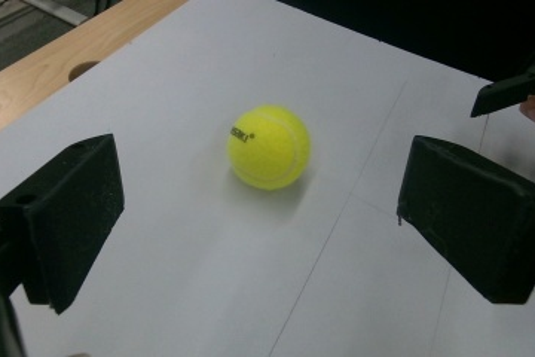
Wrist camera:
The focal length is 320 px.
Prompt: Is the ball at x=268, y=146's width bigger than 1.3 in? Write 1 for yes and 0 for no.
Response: 1

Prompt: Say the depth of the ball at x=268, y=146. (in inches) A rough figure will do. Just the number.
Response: 9

